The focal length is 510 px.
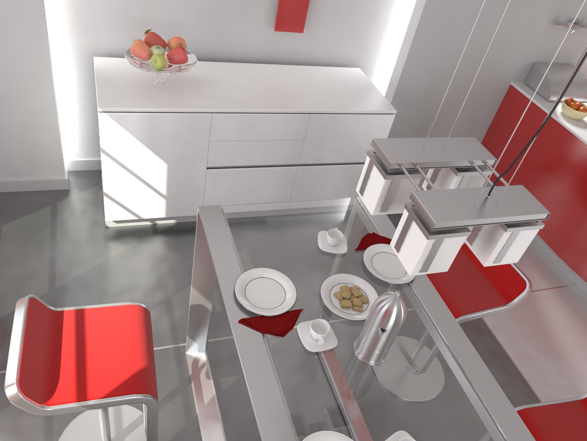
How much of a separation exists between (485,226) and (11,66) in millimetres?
2745

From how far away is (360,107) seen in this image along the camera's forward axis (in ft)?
10.5

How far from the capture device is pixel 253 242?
193 cm

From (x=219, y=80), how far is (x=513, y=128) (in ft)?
7.91

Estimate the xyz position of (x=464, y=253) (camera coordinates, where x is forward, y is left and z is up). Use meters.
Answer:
(2.52, -0.85, -0.16)

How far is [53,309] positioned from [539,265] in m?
3.32

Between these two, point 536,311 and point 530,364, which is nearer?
point 530,364

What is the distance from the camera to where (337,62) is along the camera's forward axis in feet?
12.1

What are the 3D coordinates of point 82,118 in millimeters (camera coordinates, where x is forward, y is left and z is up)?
(3373, 1402, 675)

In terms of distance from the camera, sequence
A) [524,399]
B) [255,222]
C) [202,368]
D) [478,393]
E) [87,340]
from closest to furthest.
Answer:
[478,393], [87,340], [255,222], [202,368], [524,399]

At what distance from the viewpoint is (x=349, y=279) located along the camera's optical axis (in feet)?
6.09

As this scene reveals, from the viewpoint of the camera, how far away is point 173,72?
275 centimetres

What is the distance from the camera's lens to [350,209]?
2.19 m

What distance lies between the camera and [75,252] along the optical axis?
9.94 feet

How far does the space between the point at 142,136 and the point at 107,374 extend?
59.7 inches

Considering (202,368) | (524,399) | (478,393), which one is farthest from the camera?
(524,399)

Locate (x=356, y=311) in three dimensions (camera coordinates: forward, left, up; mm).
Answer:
(1757, -217, -314)

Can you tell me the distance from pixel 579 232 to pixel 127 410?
314 cm

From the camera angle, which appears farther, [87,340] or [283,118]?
[283,118]

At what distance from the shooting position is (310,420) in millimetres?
1425

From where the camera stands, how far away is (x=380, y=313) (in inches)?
58.2

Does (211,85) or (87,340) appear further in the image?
(211,85)

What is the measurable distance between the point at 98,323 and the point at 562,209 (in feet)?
10.7
